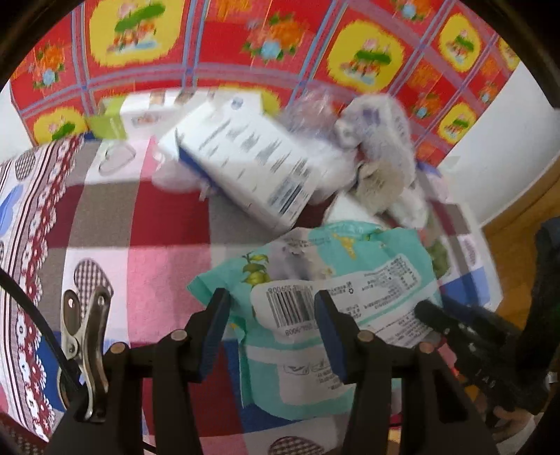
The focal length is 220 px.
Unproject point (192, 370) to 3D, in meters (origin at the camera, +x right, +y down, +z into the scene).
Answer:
(-0.027, 0.046, 0.062)

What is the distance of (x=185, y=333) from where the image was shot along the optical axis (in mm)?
75

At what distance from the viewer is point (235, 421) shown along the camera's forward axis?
11.4 cm

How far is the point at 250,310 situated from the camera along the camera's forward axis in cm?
12.6

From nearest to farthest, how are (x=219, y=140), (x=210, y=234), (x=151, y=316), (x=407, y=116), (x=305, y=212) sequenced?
(x=151, y=316) → (x=219, y=140) → (x=210, y=234) → (x=305, y=212) → (x=407, y=116)

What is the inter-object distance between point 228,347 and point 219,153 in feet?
0.48

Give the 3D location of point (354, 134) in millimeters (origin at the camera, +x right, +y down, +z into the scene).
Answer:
(108, -136, 239)

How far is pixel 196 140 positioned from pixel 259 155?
5.3 cm

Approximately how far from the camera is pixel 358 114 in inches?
9.70

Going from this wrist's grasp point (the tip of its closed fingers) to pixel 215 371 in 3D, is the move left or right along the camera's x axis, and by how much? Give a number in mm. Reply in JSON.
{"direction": "left", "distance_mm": 40}

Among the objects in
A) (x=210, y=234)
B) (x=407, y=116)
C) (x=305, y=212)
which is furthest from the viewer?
(x=407, y=116)

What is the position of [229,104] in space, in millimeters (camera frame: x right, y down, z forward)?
(-38, -121, 163)

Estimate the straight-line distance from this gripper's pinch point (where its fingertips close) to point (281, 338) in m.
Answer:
0.03

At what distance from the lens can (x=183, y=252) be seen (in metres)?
0.17

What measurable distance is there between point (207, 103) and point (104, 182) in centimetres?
13.5

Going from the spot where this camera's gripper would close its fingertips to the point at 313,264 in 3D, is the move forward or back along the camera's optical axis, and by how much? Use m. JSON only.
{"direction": "forward", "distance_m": 0.026}

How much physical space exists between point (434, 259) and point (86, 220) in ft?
1.34

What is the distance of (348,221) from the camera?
0.19 m

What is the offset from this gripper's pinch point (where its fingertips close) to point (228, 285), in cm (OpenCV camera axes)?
(-2.7, -0.5, 0.5)

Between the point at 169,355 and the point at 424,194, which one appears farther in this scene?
the point at 424,194

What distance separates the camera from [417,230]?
23.9 centimetres

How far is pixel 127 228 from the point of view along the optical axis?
0.16 metres

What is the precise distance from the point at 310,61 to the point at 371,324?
0.29 m

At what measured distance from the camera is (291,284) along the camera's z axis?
0.14 meters

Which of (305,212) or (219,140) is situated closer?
(219,140)

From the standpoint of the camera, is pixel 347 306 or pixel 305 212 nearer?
pixel 347 306
